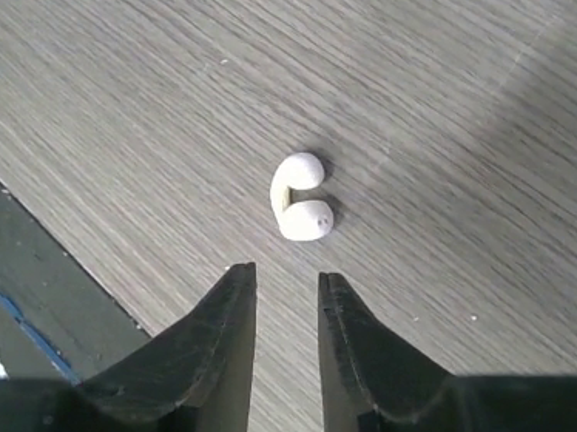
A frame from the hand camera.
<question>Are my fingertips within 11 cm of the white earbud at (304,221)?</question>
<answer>Yep.</answer>
